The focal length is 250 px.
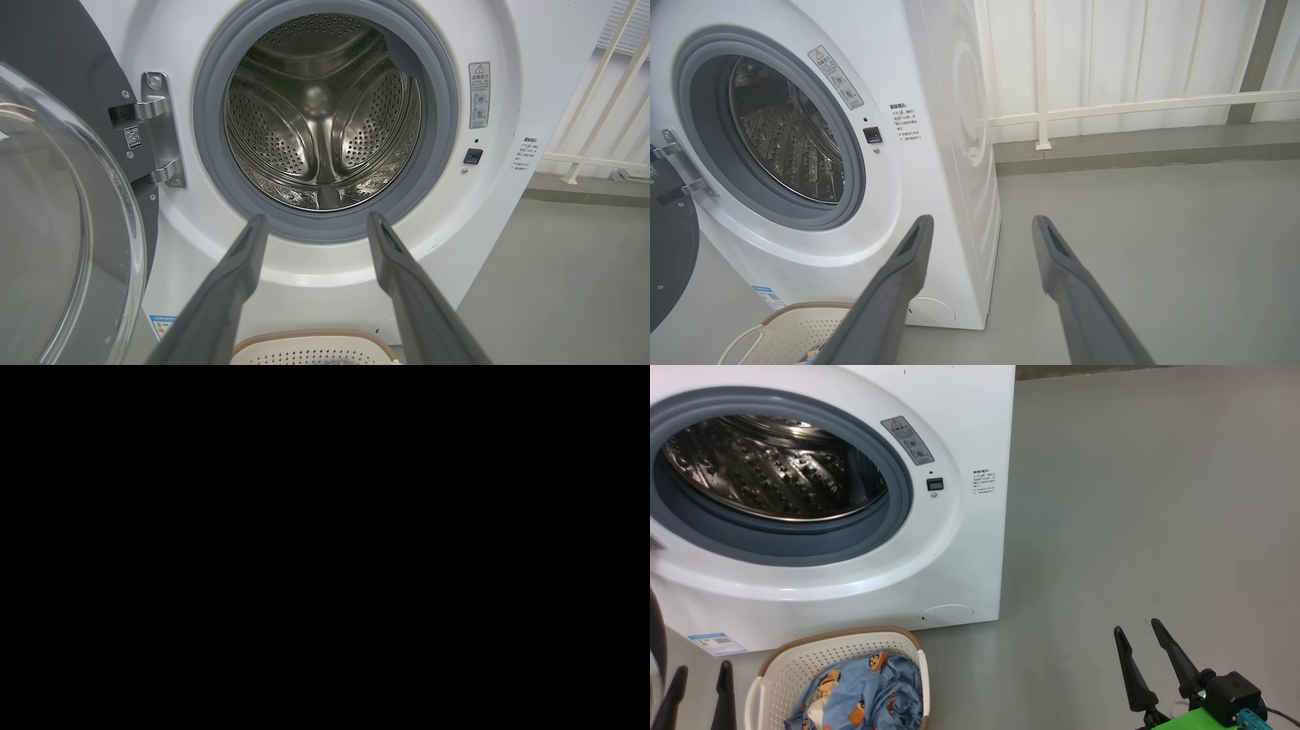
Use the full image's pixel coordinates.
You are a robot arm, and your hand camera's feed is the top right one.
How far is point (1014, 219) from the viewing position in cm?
85.3

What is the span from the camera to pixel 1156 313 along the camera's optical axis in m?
0.493

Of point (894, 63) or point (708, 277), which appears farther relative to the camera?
point (708, 277)

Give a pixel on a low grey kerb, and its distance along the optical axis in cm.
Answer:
[1132, 147], 104.1 cm

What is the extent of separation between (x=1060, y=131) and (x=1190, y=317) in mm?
910

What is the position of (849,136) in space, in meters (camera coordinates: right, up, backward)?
(-0.173, 0.063, -0.346)

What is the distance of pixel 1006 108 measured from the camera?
3.716 ft

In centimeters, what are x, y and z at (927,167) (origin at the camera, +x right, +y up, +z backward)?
(-6.2, 1.9, -33.0)

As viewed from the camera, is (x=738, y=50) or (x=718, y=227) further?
(x=718, y=227)

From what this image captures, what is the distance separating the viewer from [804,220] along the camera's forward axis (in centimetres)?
45.4

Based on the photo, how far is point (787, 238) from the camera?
486 mm

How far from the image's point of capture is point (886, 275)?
7.3cm

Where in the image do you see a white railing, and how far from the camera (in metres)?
[1106,106], 1.030 metres

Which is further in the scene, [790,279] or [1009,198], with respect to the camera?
[1009,198]

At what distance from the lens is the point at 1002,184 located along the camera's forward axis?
108.9cm

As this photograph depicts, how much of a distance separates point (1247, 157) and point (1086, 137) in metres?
0.604

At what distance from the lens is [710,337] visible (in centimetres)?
61.6

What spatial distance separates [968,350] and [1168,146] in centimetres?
105.7

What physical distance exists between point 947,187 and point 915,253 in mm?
263
